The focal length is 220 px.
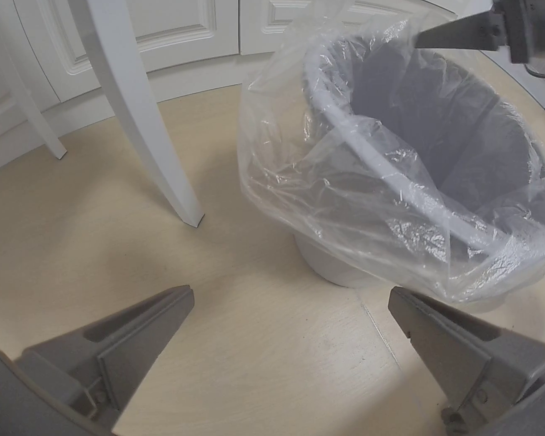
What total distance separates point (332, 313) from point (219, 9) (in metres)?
0.541

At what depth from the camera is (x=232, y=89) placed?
1.499 ft

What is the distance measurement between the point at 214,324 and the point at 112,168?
12.91 inches

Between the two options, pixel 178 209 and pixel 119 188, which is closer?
pixel 178 209

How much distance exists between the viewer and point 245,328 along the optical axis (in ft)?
0.870

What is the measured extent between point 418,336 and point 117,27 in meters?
0.214

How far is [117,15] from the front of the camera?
0.243ft

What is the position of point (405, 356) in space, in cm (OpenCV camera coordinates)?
(17.9, 20.3, 24.9)

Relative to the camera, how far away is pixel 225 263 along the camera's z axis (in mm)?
298

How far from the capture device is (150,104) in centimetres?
13.6

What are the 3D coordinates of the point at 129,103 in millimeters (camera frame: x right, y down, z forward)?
(-100, -75, 120)

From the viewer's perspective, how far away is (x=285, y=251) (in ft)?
1.018

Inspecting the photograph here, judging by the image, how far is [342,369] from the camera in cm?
24.6

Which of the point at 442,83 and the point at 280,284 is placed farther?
the point at 280,284

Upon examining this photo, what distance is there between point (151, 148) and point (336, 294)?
0.280 metres

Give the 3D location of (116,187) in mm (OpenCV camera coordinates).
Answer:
(-275, -45, 333)

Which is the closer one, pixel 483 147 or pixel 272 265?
pixel 483 147

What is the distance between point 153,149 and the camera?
0.165 meters

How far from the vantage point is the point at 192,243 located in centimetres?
30.6

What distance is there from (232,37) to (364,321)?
55.4 cm

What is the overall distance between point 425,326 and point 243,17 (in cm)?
50.7
